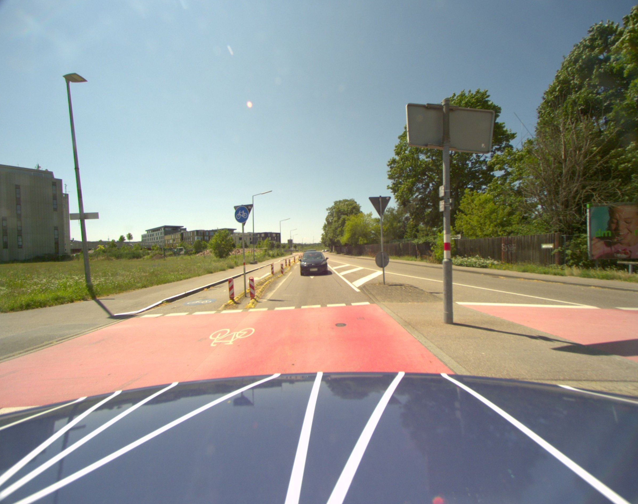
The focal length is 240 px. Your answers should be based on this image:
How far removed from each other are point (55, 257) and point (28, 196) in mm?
17293

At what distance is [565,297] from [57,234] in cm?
10262

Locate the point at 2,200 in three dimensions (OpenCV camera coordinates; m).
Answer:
(-80.26, -13.13, 61.85)

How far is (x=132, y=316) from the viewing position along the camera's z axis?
6920 millimetres

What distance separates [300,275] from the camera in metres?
15.7

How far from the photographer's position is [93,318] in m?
6.69

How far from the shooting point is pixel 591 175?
43.5 feet

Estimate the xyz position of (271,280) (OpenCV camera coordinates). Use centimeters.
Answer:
(-268, 164, 1390)

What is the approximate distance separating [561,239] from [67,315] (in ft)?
66.5

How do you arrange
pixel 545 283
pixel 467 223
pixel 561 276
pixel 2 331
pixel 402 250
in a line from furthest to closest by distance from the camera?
pixel 402 250 > pixel 467 223 > pixel 561 276 > pixel 545 283 > pixel 2 331

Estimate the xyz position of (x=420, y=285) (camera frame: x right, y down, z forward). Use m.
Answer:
(4.35, 1.41, 10.21)

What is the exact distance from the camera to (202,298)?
937 cm

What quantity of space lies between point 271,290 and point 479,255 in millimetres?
15080

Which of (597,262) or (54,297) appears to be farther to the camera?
(597,262)

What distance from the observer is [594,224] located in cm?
1137

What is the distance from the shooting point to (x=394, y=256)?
30.6 meters

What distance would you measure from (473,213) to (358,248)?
2861cm

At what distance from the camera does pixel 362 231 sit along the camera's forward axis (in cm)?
4663

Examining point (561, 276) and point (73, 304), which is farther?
point (561, 276)

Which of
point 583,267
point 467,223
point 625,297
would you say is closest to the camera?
point 625,297

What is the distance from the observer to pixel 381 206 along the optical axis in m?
8.73

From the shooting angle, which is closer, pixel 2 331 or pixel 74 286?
pixel 2 331

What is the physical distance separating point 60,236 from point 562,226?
103 metres
